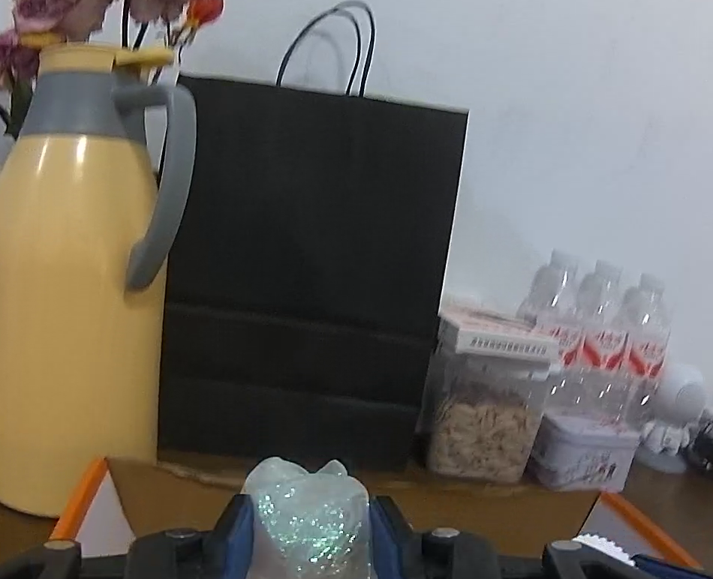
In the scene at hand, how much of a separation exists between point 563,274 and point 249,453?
0.380 meters

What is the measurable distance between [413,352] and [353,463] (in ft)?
0.372

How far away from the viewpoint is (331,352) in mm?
477

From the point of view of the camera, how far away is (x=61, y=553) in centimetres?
8.2

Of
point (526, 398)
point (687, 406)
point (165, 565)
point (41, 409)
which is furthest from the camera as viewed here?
point (687, 406)

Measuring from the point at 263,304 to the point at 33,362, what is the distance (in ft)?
0.685

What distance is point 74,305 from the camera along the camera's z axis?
305 millimetres

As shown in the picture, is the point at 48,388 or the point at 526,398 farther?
the point at 526,398

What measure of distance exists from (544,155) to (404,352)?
0.957 feet

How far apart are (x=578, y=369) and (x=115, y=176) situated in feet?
1.620

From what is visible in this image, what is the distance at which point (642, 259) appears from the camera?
0.629m

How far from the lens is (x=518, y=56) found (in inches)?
22.69

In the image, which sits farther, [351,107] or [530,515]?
[351,107]

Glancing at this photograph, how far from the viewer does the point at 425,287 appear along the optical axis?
0.477m

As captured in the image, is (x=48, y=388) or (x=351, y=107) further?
(x=351, y=107)

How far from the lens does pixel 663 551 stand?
0.884 ft

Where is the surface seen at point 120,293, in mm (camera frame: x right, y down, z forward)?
(-143, 0, 320)

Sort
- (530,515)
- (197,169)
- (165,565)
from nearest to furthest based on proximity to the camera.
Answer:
(165,565) < (530,515) < (197,169)

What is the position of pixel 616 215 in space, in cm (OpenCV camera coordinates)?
(30.9, -9.6, 61.7)

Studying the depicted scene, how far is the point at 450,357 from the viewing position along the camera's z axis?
479 mm

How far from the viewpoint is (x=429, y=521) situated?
1.043ft

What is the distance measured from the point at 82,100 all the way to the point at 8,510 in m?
0.277

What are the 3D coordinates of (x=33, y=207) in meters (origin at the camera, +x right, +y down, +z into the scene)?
(-0.192, -0.056, 0.296)
